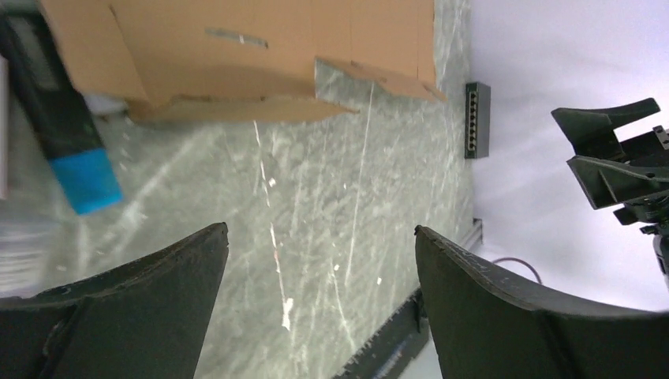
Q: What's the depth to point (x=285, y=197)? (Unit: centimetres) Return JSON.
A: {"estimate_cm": 32.7}
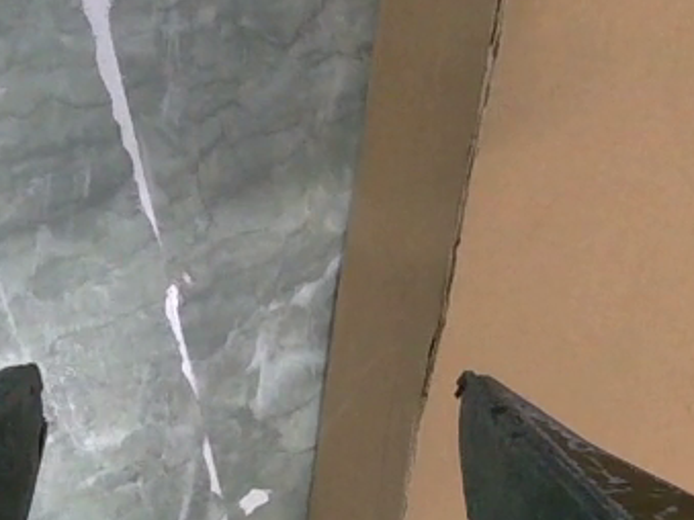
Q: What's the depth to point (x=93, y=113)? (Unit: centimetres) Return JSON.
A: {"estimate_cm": 18.6}
